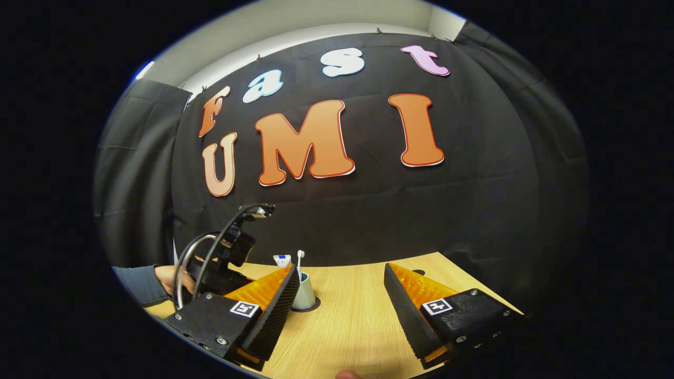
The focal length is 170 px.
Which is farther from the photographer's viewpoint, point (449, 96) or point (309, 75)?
point (309, 75)

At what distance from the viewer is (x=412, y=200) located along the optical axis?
50.0 centimetres

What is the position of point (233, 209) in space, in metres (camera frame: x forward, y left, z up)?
(0.632, 0.459, -0.073)

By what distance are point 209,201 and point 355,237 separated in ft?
2.369

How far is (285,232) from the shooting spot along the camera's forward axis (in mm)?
592

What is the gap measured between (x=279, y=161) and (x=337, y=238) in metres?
0.368

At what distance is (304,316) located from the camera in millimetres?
284

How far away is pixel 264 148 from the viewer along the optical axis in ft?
1.865

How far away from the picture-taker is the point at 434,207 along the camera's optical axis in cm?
48.9

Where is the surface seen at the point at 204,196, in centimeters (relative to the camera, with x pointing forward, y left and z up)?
(67.7, 69.8, -0.9)

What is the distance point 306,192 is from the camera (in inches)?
21.93

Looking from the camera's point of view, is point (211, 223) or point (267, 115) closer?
point (267, 115)

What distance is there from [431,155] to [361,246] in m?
0.413

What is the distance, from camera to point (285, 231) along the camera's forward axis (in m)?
0.592

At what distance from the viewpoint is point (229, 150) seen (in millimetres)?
611

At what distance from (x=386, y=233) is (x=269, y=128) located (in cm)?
60.2

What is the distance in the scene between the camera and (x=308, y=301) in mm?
323

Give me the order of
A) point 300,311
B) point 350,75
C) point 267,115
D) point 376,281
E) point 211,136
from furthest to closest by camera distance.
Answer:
point 211,136 → point 267,115 → point 350,75 → point 376,281 → point 300,311

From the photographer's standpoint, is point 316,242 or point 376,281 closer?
point 376,281

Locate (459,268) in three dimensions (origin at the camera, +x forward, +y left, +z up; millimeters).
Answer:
(362, -361, -250)

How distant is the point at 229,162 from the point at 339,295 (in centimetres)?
70.6

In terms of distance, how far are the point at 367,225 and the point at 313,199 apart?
0.203m

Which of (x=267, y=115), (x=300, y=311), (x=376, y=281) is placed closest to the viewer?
(x=300, y=311)
